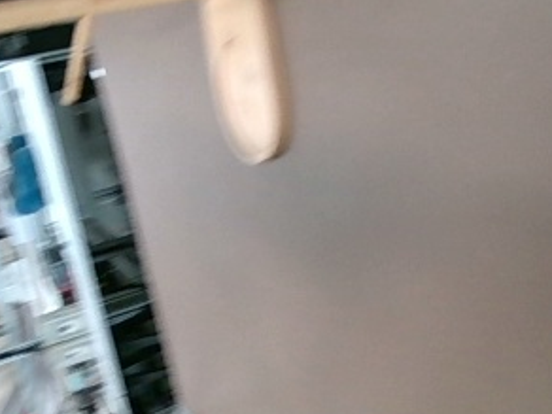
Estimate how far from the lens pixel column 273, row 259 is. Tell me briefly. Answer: The camera is separated from pixel column 273, row 259 by 84.7 cm.
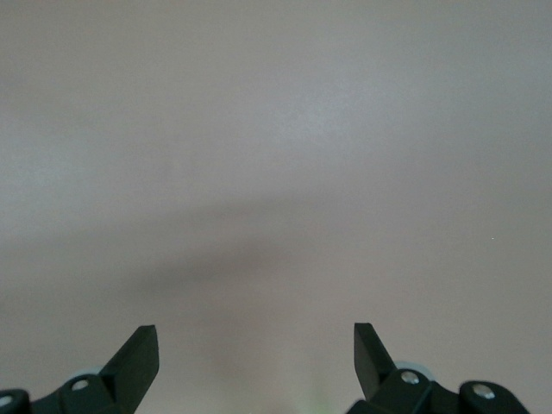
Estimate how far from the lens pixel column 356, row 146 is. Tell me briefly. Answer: The camera is separated from pixel column 356, row 146 by 61.2 cm.
